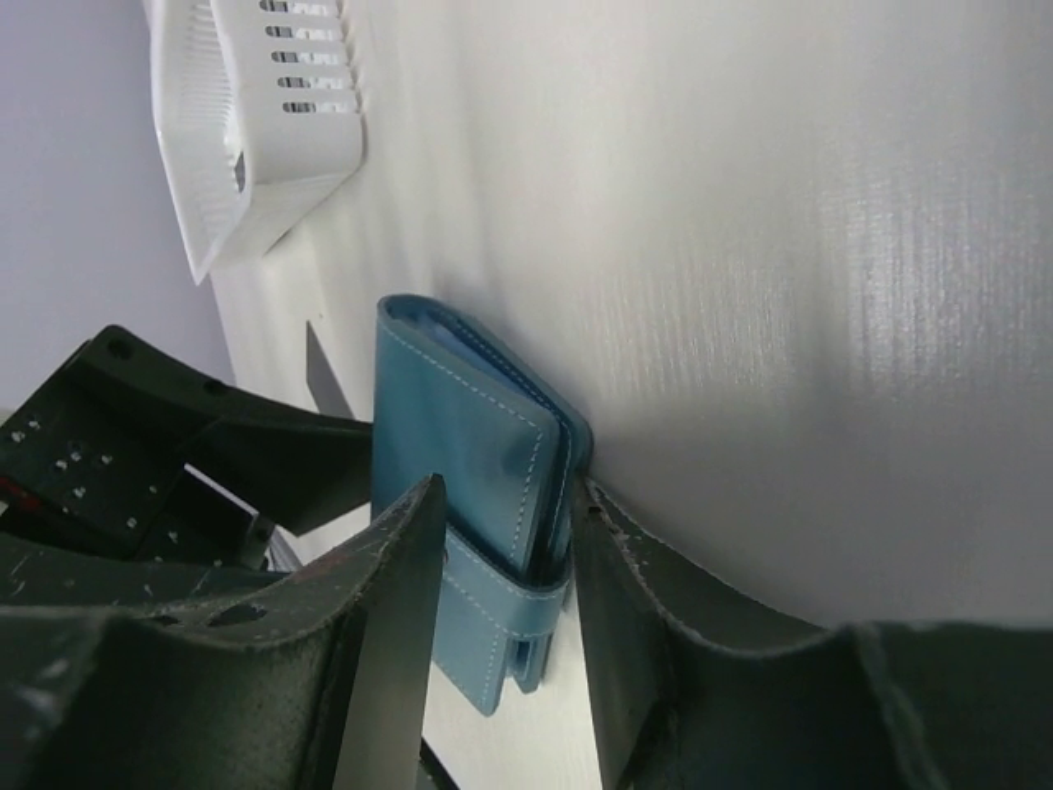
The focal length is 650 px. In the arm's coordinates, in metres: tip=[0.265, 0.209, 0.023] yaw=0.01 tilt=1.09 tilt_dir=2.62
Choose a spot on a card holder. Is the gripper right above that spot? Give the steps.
Card holder: pixel (463, 412)
Going straight down, the gripper lands at: (510, 487)
Error right in the image ≈ -0.018 m
Error up in the image ≈ 0.012 m
Image right, in the arm's axes = (cos(yaw), sin(yaw)) = (cos(0.01), sin(0.01)) = (1.000, 0.010)
Image up, in the arm's axes = (-sin(yaw), cos(yaw)) = (-0.010, 1.000)
Move = error right × image right + error up × image up = -0.018 × (1.000, 0.010) + 0.012 × (-0.010, 1.000) = (-0.018, 0.012) m
New position = tip + move = (0.265, 0.209) + (-0.018, 0.012) = (0.247, 0.221) m
Length of the move = √((-0.018)² + 0.012²) = 0.022 m
Lined up (within 0.02 m)? 0.022 ≥ 0.02, so no
